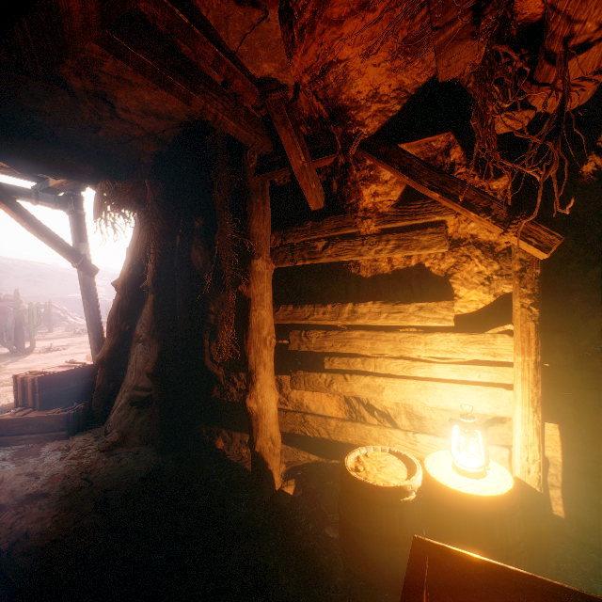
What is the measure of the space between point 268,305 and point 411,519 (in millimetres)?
2390

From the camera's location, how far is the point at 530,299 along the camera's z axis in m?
2.32

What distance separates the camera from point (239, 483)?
12.3 feet

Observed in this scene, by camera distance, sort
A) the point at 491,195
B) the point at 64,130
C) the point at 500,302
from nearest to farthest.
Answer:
the point at 491,195
the point at 500,302
the point at 64,130

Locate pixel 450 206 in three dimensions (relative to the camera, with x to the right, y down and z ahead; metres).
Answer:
(1.25, -0.79, 2.53)

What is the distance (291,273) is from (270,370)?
128cm

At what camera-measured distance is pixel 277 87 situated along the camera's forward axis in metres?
2.64

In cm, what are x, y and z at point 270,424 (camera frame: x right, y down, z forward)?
(-36, 146, 356)

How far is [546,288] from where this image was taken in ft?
8.43

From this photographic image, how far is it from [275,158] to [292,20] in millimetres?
1393

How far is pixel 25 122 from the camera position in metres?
3.17

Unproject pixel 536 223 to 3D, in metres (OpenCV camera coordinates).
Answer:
(1.69, -0.56, 2.16)

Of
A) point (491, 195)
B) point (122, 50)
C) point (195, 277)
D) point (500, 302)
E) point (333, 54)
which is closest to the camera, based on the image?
point (122, 50)

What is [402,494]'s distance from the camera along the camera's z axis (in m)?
2.11

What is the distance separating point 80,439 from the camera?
16.5 feet

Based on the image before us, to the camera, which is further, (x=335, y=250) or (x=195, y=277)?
(x=195, y=277)

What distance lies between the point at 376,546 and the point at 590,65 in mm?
3255

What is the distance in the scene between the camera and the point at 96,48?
7.82 feet

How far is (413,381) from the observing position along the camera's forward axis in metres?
3.01

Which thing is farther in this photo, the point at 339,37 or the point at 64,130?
the point at 64,130

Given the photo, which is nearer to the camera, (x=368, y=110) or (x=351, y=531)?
(x=351, y=531)

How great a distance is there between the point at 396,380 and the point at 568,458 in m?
1.73

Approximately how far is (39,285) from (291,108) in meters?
90.6
